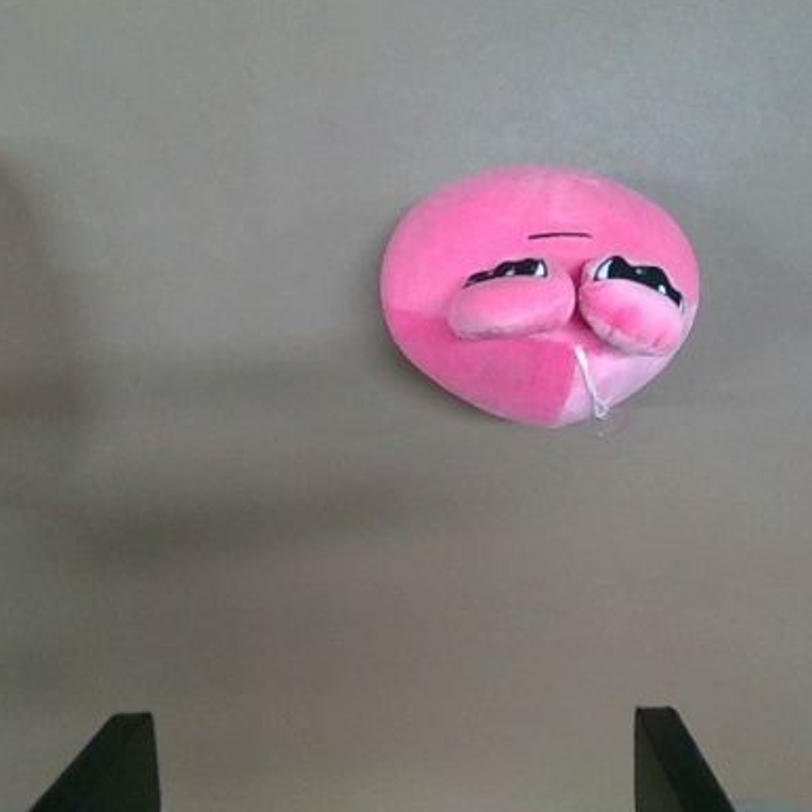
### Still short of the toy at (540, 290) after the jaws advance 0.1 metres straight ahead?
yes

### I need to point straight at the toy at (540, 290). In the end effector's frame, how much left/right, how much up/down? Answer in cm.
right by 5.5 centimetres, then up by 9.9 centimetres

